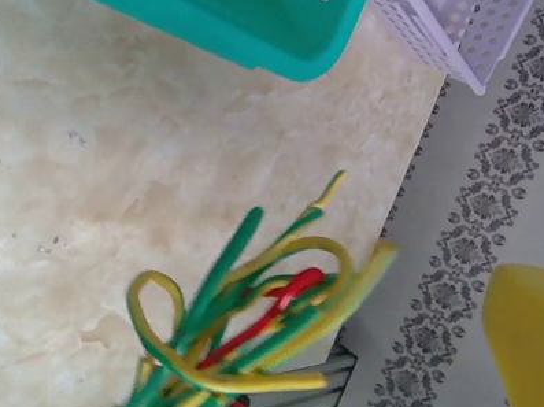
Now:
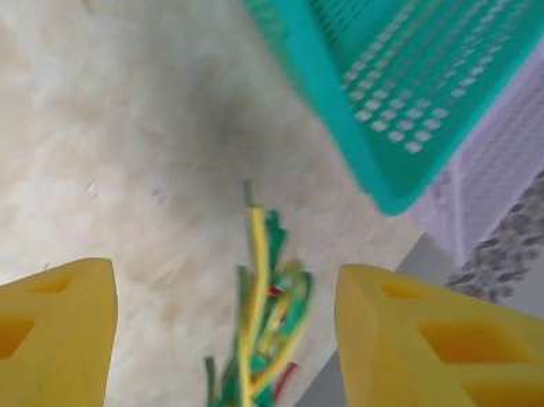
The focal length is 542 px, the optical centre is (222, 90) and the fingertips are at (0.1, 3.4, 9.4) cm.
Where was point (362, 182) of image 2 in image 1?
[243, 62]
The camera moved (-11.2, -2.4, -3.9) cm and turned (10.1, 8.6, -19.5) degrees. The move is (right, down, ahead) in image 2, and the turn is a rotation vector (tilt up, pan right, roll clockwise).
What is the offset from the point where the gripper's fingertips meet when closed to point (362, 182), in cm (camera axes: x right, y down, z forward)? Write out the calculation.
In image 1: (243, 62)
Lens distortion: small
Corrected for the turn = (243, 62) rotated by (-10.1, -8.6, 19.5) degrees = (155, 151)
Shift in x = 155 - 362 = -207 px
Pixels from centre = 155 - 222 = -67 px
Depth = (focal length * move right - pixels from centre * move ahead) / shift = (542 * (-11.2) - (-67) * (-3.9)) / (-207) = (-6070.4 - 261.3) / (-207) = -6331.7 / (-207) = 30.6 cm
Right of the camera = (x - centre x) * depth / focal length = (362 - 222) * 30.6 / 542 = 7.9 cm
Down from the camera = (y - centre y) * depth / focal length = (182 - 90) * 30.6 / 542 = 5.2 cm
Offset = (right, down, depth) - fingertips = (7.9, 5.2, 30.6) - (0.1, 3.4, 9.4) = (7.8, 1.8, 21.2) cm
Between the fingers? no
